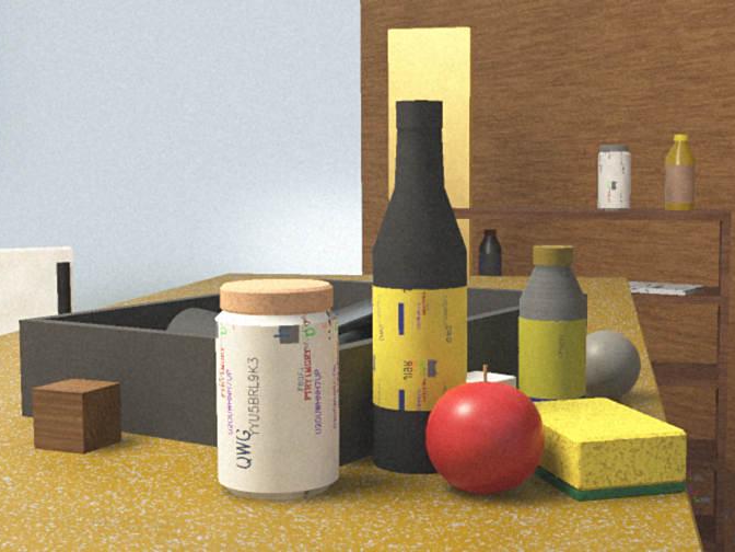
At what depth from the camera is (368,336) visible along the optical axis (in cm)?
108.5

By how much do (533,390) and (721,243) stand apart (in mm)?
1741

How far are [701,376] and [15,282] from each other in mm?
1455

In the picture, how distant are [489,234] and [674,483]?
6.602 feet

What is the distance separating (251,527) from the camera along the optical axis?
616mm

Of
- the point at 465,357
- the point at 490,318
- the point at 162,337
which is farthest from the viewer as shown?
the point at 490,318

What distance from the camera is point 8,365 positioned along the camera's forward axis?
1.149m

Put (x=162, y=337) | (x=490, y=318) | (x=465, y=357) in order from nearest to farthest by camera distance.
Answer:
(x=465, y=357) < (x=162, y=337) < (x=490, y=318)

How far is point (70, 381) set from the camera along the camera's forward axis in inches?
32.26

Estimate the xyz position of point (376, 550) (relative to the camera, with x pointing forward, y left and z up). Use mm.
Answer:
(576, -5, -136)

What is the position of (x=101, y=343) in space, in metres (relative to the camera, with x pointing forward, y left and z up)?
(0.852, 0.194, -0.049)

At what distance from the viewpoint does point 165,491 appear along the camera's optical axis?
68.8 cm

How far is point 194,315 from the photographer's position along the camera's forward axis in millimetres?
942

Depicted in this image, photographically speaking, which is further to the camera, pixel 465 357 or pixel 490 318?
pixel 490 318

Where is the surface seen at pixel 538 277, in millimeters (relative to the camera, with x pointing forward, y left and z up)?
(858, -127, -1)

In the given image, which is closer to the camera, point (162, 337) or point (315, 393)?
point (315, 393)

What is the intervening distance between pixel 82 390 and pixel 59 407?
1.9 cm

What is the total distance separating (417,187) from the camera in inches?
28.30

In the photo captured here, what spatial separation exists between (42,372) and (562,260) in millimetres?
402

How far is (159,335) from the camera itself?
819mm

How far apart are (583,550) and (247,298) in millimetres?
229

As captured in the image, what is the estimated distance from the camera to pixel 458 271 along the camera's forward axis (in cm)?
72.1
